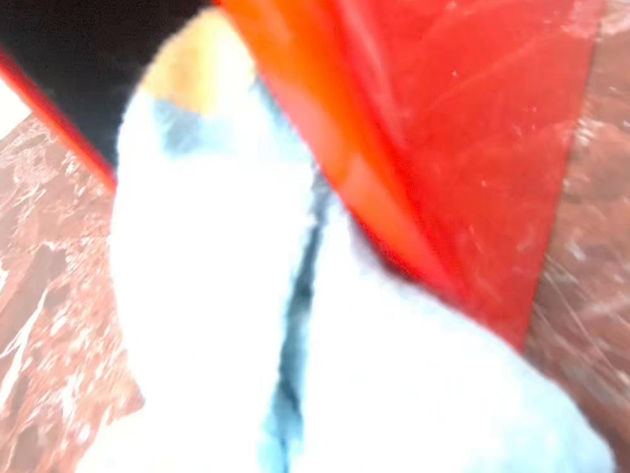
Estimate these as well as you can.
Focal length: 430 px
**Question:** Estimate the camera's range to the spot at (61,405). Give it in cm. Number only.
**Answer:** 17.0

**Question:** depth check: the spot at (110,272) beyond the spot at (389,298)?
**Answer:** yes

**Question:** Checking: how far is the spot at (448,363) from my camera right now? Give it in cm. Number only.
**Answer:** 6.6

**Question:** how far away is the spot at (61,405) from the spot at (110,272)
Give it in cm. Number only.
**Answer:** 5.7

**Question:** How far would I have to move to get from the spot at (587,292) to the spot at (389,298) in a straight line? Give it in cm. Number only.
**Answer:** 8.0

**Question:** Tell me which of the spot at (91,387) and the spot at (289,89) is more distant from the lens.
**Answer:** spot at (91,387)

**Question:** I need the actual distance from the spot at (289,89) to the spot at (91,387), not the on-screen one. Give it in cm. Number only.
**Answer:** 16.0

